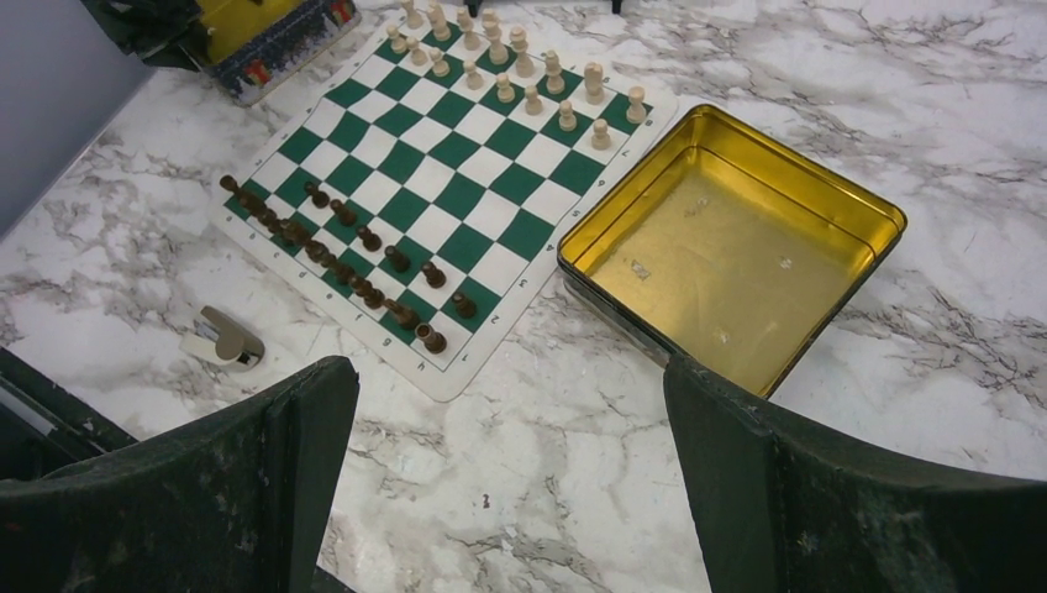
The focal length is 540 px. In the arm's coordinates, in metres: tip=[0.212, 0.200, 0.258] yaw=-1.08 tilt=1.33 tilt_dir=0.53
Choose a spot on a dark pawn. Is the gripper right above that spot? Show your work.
Dark pawn: at (433, 277)
Spot straight below the gripper: (584, 483)
Offset right in the picture: about -0.111 m
Offset up in the picture: about 0.161 m
Picture right, in the arm's axes = (cos(yaw), sin(yaw)) = (cos(-1.08), sin(-1.08)) = (0.471, -0.882)
Picture up, in the arm's axes = (-sin(yaw), cos(yaw)) = (0.882, 0.471)
Move = offset right * picture right + offset up * picture up = -0.111 * (0.471, -0.882) + 0.161 * (0.882, 0.471) = (0.090, 0.174) m
New position = tip + move = (0.212, 0.200) + (0.090, 0.174) = (0.302, 0.374) m
Distance to move = sqrt(0.090^2 + 0.174^2) = 0.196 m
Lined up (within 0.02 m)? 0.196 >= 0.02, so no
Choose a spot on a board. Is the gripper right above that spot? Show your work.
Board: at (463, 176)
Spot straight below the gripper: (584, 483)
Offset right in the picture: about -0.092 m
Offset up in the picture: about 0.265 m
Picture right, in the arm's axes = (cos(yaw), sin(yaw)) = (cos(-1.08), sin(-1.08)) = (0.471, -0.882)
Picture up, in the arm's axes = (-sin(yaw), cos(yaw)) = (0.882, 0.471)
Move = offset right * picture right + offset up * picture up = -0.092 * (0.471, -0.882) + 0.265 * (0.882, 0.471) = (0.190, 0.206) m
New position = tip + move = (0.212, 0.200) + (0.190, 0.206) = (0.402, 0.406) m
Distance to move = sqrt(0.190^2 + 0.206^2) = 0.280 m
Lined up (within 0.02 m)? 0.280 >= 0.02, so no
